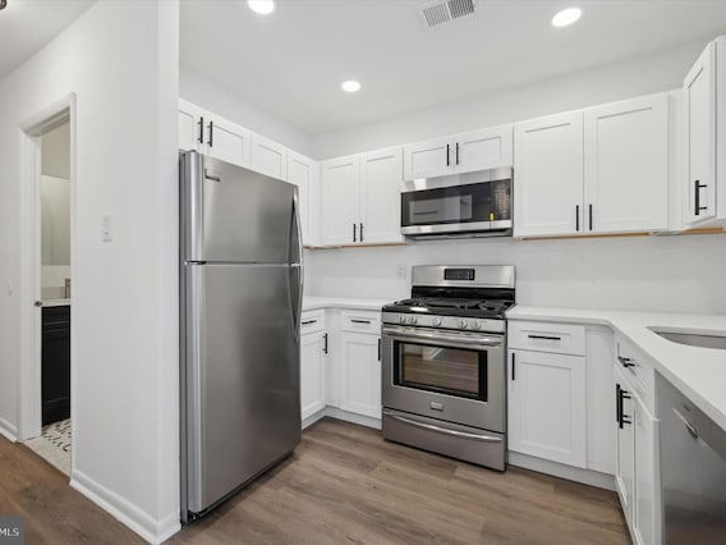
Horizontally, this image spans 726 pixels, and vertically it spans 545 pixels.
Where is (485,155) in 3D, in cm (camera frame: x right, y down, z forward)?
(89, -85, 274)

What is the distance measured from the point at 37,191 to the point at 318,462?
2.69 meters

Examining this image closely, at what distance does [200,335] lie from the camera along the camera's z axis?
1701mm

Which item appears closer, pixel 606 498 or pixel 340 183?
pixel 606 498

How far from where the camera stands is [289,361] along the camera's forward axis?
2.30m

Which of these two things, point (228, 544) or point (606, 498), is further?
point (606, 498)

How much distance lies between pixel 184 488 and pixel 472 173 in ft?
8.63

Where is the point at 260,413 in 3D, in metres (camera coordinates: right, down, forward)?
(-0.59, 0.80, 2.06)

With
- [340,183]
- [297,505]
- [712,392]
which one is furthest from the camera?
[340,183]

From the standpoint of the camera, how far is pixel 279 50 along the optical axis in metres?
2.40

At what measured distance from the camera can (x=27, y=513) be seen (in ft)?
5.73

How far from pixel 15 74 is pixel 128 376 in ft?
8.04

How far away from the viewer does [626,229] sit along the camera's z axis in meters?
2.35

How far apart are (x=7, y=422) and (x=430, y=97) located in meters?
4.13

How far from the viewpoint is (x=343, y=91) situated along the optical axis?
2983mm

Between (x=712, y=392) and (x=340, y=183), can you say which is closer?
(x=712, y=392)

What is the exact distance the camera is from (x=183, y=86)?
102 inches

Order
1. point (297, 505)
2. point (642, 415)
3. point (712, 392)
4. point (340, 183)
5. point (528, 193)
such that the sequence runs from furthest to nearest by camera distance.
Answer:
1. point (340, 183)
2. point (528, 193)
3. point (297, 505)
4. point (642, 415)
5. point (712, 392)

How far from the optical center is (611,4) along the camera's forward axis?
6.82 ft

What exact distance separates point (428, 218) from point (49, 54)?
2.74m

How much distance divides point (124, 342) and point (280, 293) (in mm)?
844

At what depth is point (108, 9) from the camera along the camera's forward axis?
1.83 m

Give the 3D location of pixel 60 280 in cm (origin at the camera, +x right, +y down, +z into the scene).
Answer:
(-294, 8, 343)
